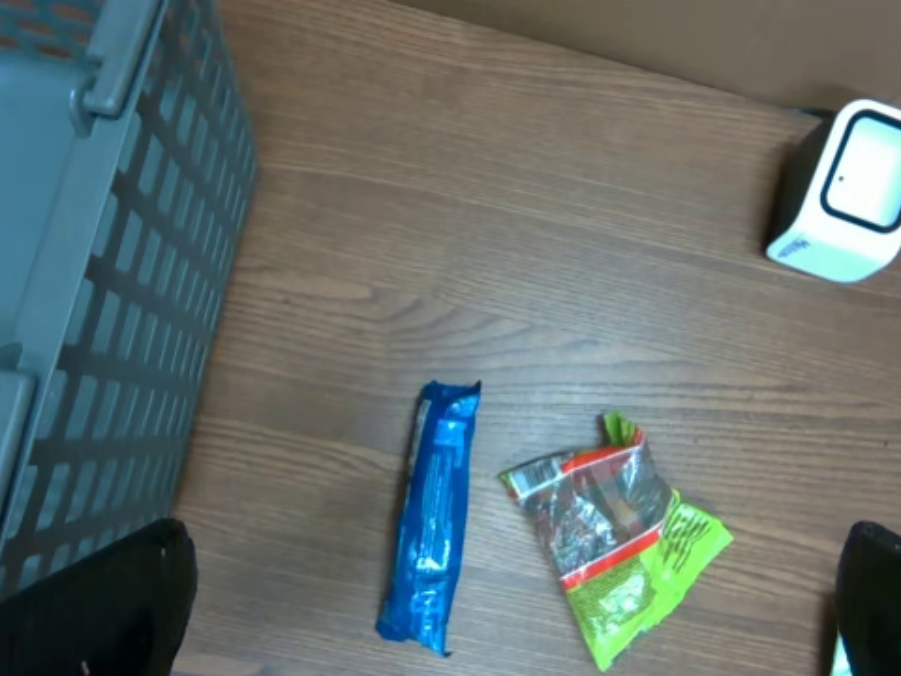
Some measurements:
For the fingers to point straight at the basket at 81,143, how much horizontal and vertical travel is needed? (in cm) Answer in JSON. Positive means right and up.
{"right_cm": -14.7, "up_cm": 4.1}
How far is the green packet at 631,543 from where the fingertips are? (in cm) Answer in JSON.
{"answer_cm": 37.1}
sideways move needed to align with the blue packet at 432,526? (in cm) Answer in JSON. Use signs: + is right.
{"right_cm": -5.2}
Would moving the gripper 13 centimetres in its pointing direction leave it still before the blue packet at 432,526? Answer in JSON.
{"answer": true}
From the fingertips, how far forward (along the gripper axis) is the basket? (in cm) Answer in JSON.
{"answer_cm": 14.6}
